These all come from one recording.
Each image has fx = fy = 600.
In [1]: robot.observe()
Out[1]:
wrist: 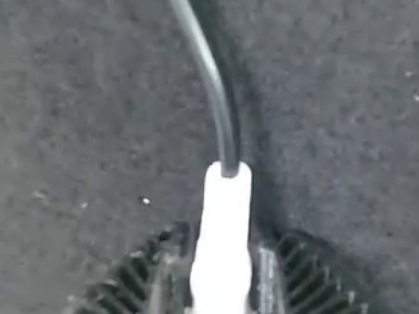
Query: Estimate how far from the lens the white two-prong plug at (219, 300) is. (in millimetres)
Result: 114 millimetres
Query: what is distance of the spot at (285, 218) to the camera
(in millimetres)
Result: 113 millimetres
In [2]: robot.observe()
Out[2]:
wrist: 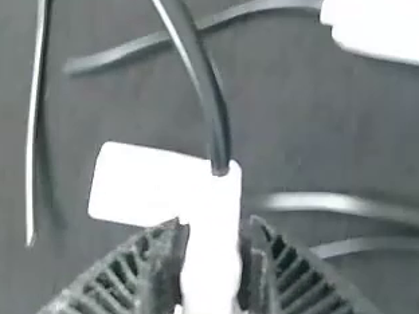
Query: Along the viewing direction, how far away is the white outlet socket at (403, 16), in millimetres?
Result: 240 millimetres
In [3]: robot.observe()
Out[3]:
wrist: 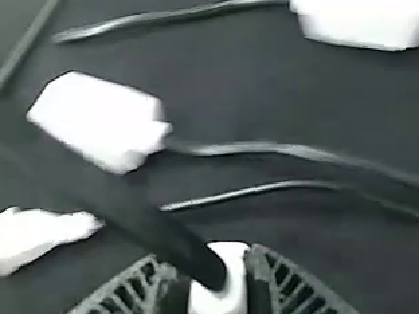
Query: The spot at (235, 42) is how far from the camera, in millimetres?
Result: 282 millimetres
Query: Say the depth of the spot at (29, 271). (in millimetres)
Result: 250 millimetres
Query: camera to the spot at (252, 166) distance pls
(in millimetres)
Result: 245 millimetres
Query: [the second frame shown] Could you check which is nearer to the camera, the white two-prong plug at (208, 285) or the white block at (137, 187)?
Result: The white two-prong plug
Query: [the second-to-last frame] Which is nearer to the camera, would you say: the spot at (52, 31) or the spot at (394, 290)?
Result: The spot at (394, 290)
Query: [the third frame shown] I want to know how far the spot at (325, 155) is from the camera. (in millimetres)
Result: 237 millimetres
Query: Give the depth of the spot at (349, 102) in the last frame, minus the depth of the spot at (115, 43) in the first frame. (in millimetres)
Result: 135 millimetres
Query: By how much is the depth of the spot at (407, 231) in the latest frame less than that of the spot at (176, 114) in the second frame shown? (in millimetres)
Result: 73 millimetres
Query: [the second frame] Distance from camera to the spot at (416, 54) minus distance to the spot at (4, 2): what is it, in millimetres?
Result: -86 millimetres
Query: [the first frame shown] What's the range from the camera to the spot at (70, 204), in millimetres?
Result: 136 millimetres
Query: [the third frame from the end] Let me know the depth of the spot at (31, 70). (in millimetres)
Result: 122 millimetres
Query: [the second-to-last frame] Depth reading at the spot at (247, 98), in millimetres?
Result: 273 millimetres
